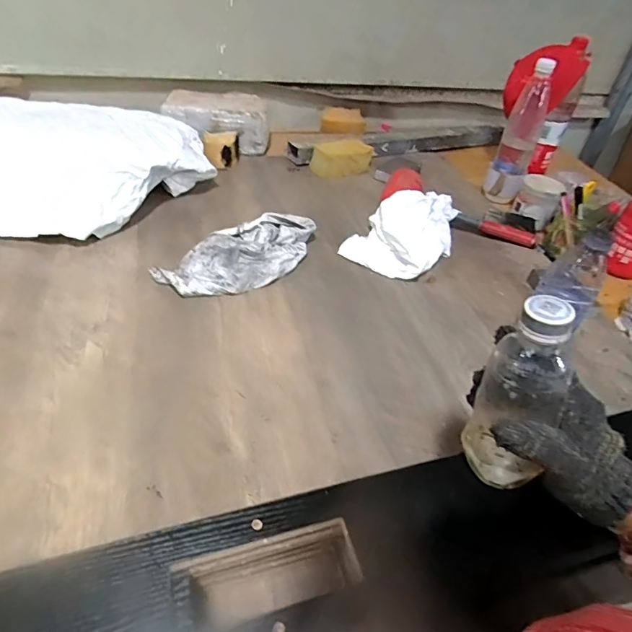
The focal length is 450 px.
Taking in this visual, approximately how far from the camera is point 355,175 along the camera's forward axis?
1.046m

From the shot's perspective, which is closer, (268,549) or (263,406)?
(268,549)

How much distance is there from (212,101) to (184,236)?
41.7 centimetres

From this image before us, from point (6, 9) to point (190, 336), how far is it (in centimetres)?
92.1

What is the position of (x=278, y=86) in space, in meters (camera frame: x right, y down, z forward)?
(-0.098, -0.593, 1.167)

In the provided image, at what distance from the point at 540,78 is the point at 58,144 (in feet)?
3.072

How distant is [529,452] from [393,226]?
520mm

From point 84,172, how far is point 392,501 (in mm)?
699

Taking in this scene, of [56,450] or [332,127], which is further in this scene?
[332,127]

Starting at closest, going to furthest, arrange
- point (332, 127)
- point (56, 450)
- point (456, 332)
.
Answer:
point (56, 450) < point (456, 332) < point (332, 127)

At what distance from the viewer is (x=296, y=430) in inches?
20.65

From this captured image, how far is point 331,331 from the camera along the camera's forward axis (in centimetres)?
65.3

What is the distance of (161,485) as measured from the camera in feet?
1.529

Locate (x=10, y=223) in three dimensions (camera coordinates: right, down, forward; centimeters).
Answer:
(-49.9, -15.1, 73.6)

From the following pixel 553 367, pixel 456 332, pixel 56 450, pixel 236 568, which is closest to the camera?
pixel 553 367

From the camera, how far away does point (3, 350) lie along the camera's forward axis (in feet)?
1.844

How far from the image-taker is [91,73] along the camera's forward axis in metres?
1.061

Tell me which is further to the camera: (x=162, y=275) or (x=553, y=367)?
(x=162, y=275)

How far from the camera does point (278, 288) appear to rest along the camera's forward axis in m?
0.708

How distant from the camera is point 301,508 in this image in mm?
352

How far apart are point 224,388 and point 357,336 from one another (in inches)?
8.14

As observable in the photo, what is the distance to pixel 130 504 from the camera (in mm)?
450

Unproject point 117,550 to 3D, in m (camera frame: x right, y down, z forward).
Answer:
(-0.138, 0.163, 0.312)
